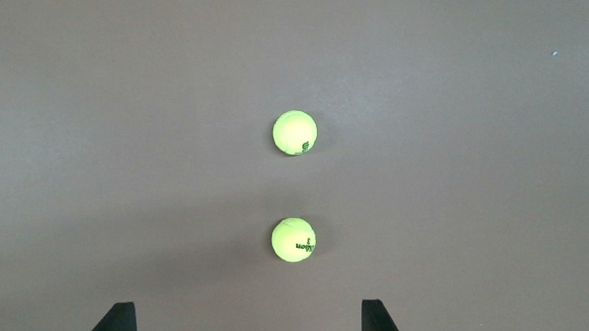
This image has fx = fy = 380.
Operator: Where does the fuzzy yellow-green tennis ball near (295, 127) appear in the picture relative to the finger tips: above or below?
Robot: above
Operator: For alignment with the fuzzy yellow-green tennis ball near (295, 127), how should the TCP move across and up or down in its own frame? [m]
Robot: 0.05 right; 0.07 up
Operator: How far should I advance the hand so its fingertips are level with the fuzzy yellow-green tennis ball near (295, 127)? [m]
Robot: 0.42
